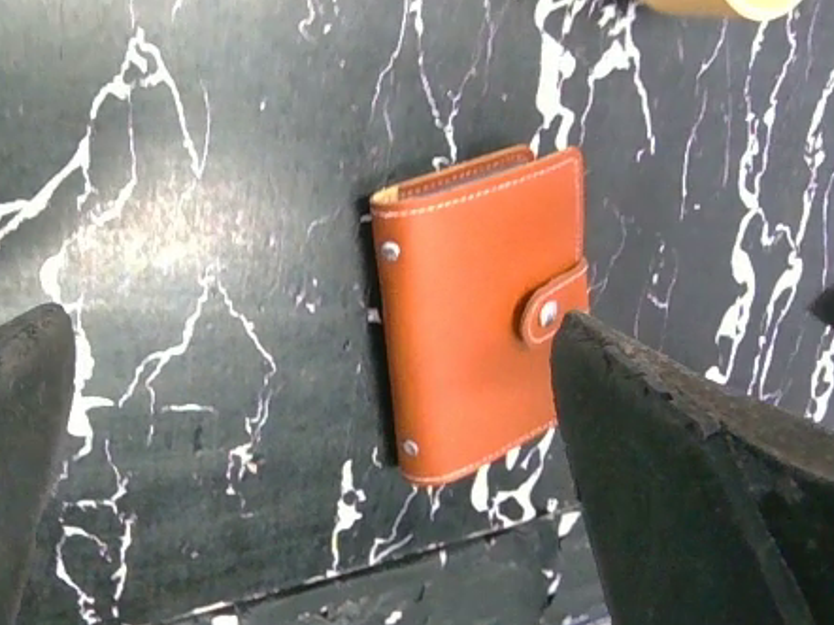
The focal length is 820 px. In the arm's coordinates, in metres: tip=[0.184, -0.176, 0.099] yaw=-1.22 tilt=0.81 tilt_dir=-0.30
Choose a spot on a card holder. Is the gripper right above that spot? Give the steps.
Card holder: at (474, 223)
Going straight down, the gripper lands at: (141, 226)
Error right in the picture ≈ 0.101 m
Error up in the picture ≈ -0.008 m
Picture right, in the arm's axes = (cos(yaw), sin(yaw)) = (cos(-1.22), sin(-1.22)) = (0.344, -0.939)
Picture up, in the arm's axes = (-sin(yaw), cos(yaw)) = (0.939, 0.344)
Move = error right * picture right + error up * picture up = 0.101 * (0.344, -0.939) + (-0.008) * (0.939, 0.344) = (0.027, -0.098) m
Goal = tip + move = (0.184, -0.176) + (0.027, -0.098) = (0.211, -0.274) m
Distance to move = sqrt(0.027^2 + (-0.098)^2) = 0.102 m
Lined up (within 0.02 m)? 0.102 >= 0.02, so no
